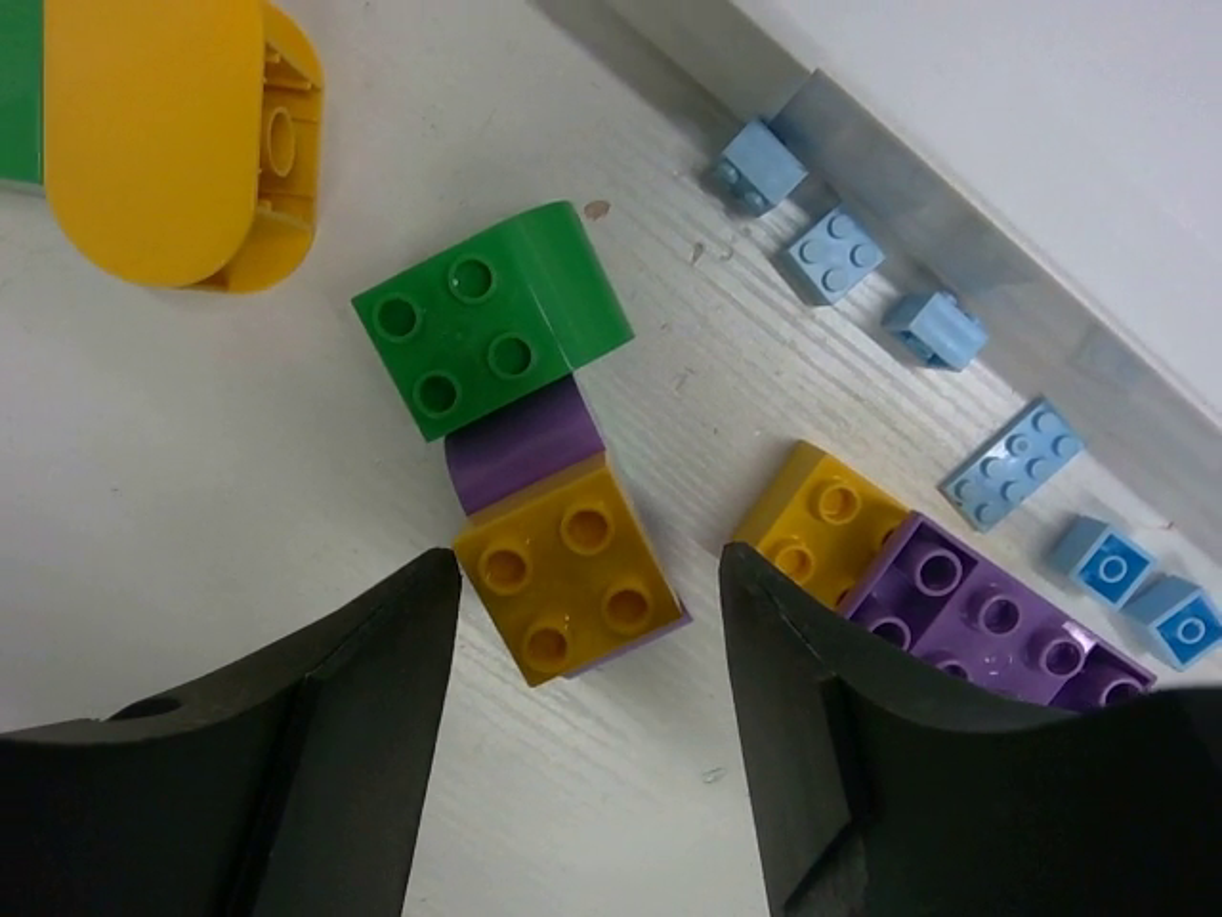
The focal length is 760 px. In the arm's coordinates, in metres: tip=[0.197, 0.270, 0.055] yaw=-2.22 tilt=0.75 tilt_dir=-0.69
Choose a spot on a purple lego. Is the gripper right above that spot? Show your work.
Purple lego: pixel (545, 430)
Going straight down, the gripper lands at: (587, 561)
Offset right in the image ≈ -0.008 m
Offset up in the image ≈ 0.025 m
Image right, in the arm's axes = (cos(yaw), sin(yaw)) = (cos(-2.22), sin(-2.22)) = (-0.605, -0.797)
Image up, in the arm's axes = (-sin(yaw), cos(yaw)) = (0.797, -0.605)
Move = offset right · image right + offset up · image up = -0.008 · (-0.605, -0.797) + 0.025 · (0.797, -0.605) = (0.025, -0.009) m
Target = tip + move = (0.197, 0.270) + (0.025, -0.009) = (0.222, 0.261) m
Distance to move = √(0.025² + (-0.009)²) = 0.027 m
Lined up (within 0.02 m)? 0.027 ≥ 0.02, so no
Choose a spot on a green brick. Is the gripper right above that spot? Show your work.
Green brick: pixel (503, 314)
Going straight down, the gripper lands at: (587, 561)
Offset right in the image ≈ -0.015 m
Offset up in the image ≈ 0.049 m
Image right, in the arm's axes = (cos(yaw), sin(yaw)) = (cos(-2.22), sin(-2.22)) = (-0.605, -0.797)
Image up, in the arm's axes = (-sin(yaw), cos(yaw)) = (0.797, -0.605)
Move = offset right · image right + offset up · image up = -0.015 · (-0.605, -0.797) + 0.049 · (0.797, -0.605) = (0.048, -0.018) m
Target = tip + move = (0.197, 0.270) + (0.048, -0.018) = (0.245, 0.252) m
Distance to move = √(0.048² + (-0.018)²) = 0.051 m
Lined up (within 0.02 m)? 0.051 ≥ 0.02, so no
